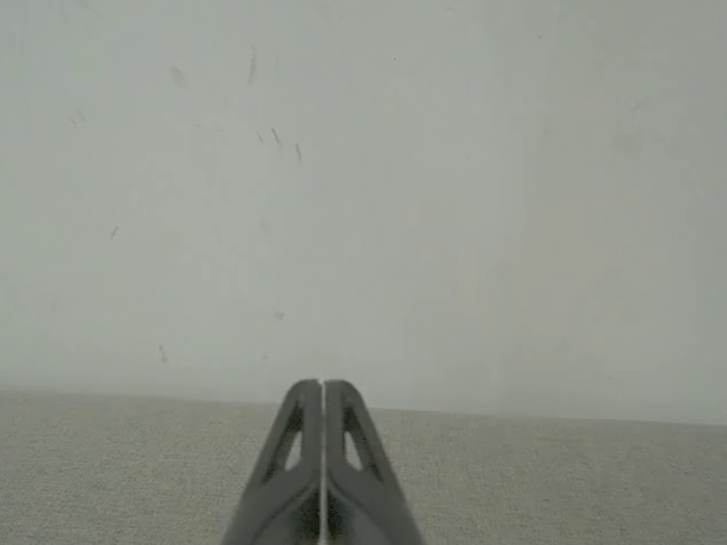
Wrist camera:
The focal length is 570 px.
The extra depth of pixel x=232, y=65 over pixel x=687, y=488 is 10.7 cm.
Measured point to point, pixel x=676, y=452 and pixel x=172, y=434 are 35.1 cm apart.
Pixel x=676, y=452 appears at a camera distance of 39.0 cm.
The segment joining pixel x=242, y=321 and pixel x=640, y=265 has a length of 35.4 cm.
